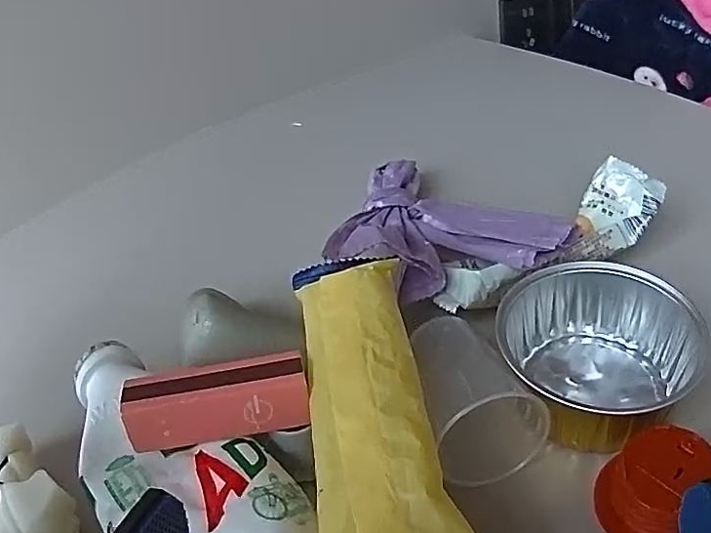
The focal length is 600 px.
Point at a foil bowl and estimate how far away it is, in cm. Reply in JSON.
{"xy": [603, 340], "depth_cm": 25.9}
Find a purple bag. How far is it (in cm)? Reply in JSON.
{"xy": [431, 237], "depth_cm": 29.1}
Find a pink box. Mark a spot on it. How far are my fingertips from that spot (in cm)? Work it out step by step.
Where the fingertips would meet: pixel (437, 488), depth ~ 12.9 cm
Pink box: pixel (213, 413), depth ~ 18.7 cm
Forward = object depth - fingertip depth = 18.7 - 12.9 = 5.8 cm
Right of the fingertips ~ -7.3 cm
Down from the fingertips ~ -0.7 cm
Total distance = sqrt(forward**2 + right**2 + down**2) = sqrt(5.8**2 + (-7.3)**2 + (-0.7)**2) = 9.3 cm
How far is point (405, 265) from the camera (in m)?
0.263
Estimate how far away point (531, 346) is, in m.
0.251
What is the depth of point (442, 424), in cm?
20.1
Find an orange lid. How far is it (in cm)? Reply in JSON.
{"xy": [655, 485], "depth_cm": 16.9}
